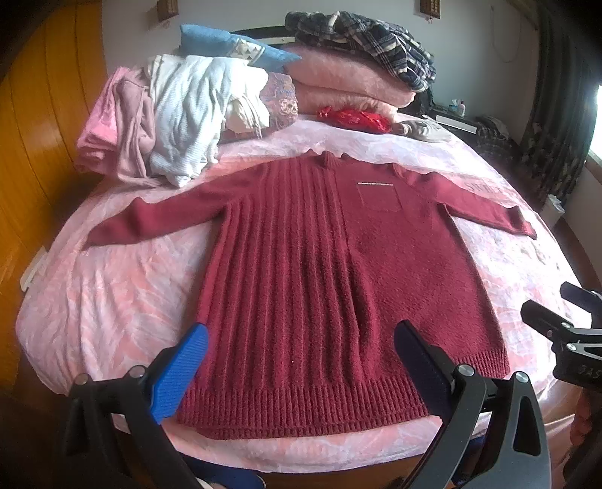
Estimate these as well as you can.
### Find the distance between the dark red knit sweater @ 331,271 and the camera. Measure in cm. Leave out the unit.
34

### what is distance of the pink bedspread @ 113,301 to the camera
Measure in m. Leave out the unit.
0.31

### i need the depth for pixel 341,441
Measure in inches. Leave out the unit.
8

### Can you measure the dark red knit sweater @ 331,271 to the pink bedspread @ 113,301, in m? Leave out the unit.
0.39

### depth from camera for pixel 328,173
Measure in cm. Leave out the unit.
52

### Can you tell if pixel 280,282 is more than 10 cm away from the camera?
Yep

